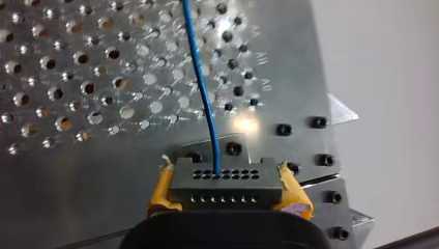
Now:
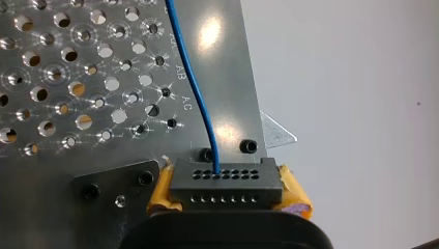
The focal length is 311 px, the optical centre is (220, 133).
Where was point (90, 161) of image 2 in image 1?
[189, 134]
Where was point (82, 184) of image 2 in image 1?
[184, 153]
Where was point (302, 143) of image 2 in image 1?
[360, 122]
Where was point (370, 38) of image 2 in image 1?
[422, 25]
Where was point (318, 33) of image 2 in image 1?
[376, 20]
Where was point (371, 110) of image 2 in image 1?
[422, 91]
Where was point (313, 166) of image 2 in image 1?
[369, 142]
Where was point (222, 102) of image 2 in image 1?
[295, 83]
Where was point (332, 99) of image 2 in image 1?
[388, 81]
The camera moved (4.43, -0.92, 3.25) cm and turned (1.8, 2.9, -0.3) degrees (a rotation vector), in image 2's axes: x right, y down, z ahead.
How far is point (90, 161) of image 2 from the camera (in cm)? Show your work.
Same point in image 1: (189, 134)
Lens distortion: small
Corrected for the turn = (189, 134) rotated by (-1.8, -2.9, 0.3) degrees = (173, 144)
Disparity in x = 173 - 90 = 83 px
Pixels from centre = 173 - 220 = -47 px
Depth = (focal length * move right - pixels from centre * move ahead) / disparity = (311 * 4.43 - (-47) * 3.25) / 83 = (1377.73 - (-152.75)) / 83 = 1530.48 / 83 = 18.4 cm
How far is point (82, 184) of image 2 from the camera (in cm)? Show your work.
Same point in image 1: (184, 153)
Lens distortion: small
Corrected for the turn = (184, 153) rotated by (-1.8, -2.9, 0.3) degrees = (168, 163)
Disparity in x = 168 - 82 = 86 px
Pixels from centre = 168 - 220 = -52 px
Depth = (focal length * move right - pixels from centre * move ahead) / disparity = (311 * 4.43 - (-52) * 3.25) / 86 = (1377.73 - (-169)) / 86 = 1546.73 / 86 = 18.0 cm
